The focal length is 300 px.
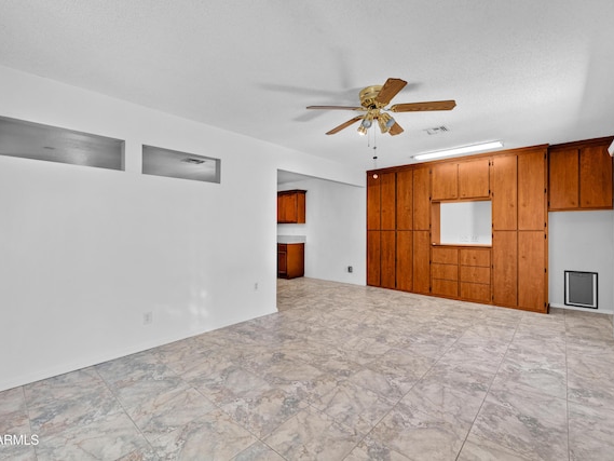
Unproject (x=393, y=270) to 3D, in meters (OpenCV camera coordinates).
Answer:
(1.81, 0.84, 6.36)

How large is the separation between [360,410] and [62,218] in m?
3.02

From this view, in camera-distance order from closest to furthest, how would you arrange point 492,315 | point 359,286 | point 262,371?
1. point 262,371
2. point 492,315
3. point 359,286

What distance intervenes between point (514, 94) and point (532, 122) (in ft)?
3.53

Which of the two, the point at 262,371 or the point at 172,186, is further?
the point at 172,186

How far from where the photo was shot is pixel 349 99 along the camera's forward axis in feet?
9.92

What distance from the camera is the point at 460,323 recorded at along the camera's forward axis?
4.19 metres

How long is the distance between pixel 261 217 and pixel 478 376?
3223 mm

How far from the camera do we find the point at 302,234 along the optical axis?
324 inches

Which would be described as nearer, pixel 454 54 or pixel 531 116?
pixel 454 54

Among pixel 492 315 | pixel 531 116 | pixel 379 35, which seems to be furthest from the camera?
pixel 492 315

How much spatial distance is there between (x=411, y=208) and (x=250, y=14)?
4.92 meters

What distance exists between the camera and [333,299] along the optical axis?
5.58m

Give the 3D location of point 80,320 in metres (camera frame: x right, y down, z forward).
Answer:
(-2.13, 0.84, 2.83)

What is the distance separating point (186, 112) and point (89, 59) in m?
1.13

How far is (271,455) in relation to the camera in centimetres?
175

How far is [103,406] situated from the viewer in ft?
7.32

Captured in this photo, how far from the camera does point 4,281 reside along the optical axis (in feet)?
8.05

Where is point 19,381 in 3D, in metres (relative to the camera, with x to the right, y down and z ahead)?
(-2.38, 1.25, 2.50)

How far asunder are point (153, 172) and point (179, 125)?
2.23 metres

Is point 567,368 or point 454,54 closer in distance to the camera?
point 454,54

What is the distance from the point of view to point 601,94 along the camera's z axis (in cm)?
291

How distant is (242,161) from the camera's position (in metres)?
4.26
